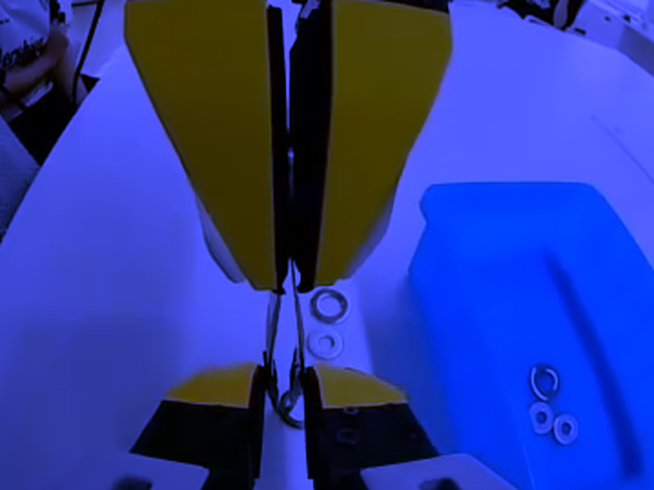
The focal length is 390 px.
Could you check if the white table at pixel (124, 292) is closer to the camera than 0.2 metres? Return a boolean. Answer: True
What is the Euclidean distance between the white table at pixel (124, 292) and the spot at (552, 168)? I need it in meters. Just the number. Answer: 0.327
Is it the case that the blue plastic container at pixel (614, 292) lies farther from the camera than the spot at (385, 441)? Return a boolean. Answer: True
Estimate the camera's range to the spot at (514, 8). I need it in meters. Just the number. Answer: 1.810
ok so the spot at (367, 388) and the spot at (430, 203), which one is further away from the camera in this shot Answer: spot at (430, 203)
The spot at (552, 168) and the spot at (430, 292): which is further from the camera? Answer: spot at (552, 168)
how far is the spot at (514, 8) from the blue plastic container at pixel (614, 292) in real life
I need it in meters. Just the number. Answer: 2.394
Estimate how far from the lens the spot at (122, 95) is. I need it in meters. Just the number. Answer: 0.287
